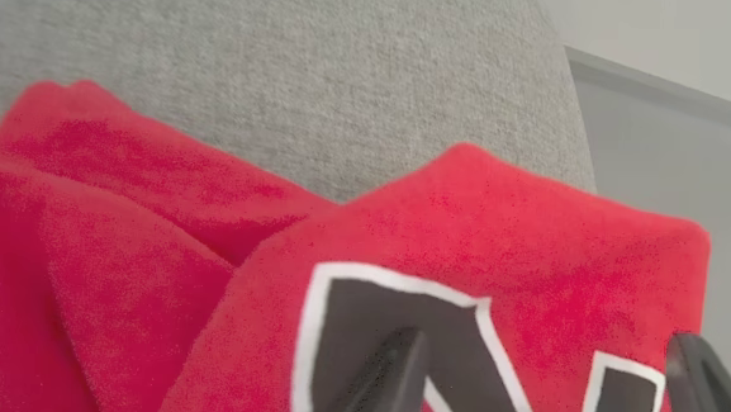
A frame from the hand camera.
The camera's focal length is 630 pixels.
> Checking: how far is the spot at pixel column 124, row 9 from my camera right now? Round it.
9 inches
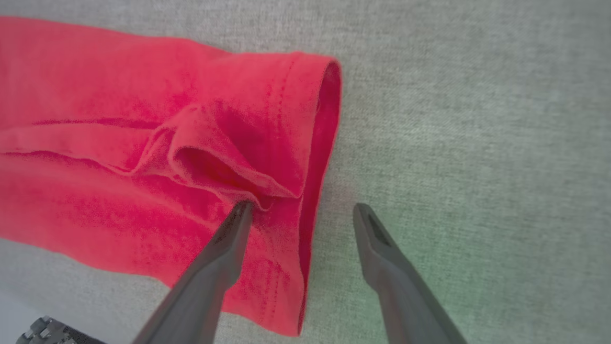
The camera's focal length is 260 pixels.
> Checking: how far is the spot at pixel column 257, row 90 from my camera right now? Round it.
4 inches
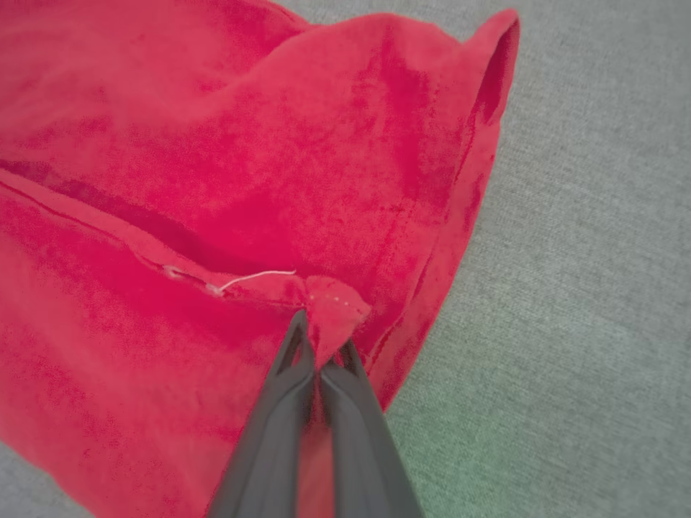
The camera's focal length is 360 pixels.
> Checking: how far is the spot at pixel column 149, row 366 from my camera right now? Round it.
5 inches
